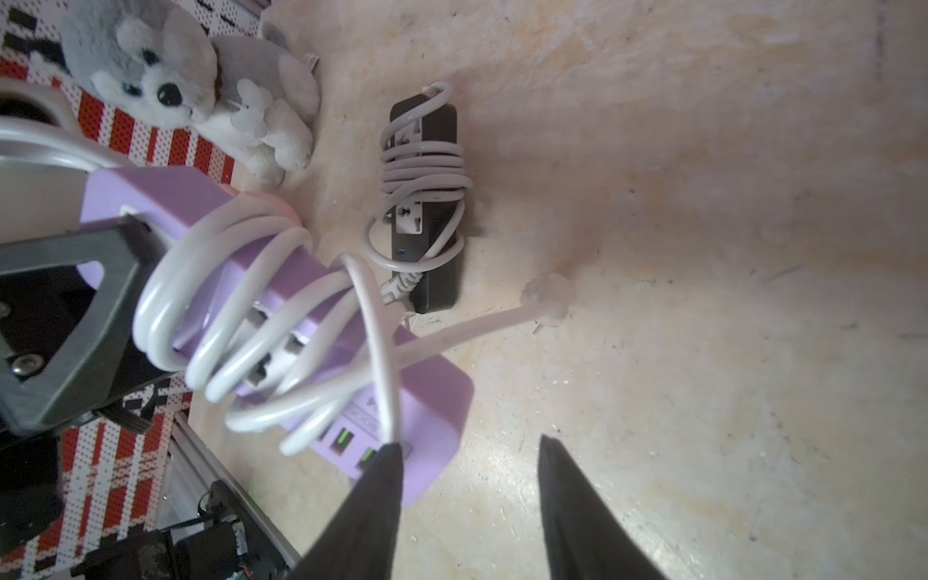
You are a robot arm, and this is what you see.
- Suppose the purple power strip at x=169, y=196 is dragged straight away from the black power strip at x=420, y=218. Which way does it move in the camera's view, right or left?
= left
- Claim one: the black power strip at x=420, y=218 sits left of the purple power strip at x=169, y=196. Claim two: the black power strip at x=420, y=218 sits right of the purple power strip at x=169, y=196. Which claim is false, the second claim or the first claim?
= the first claim
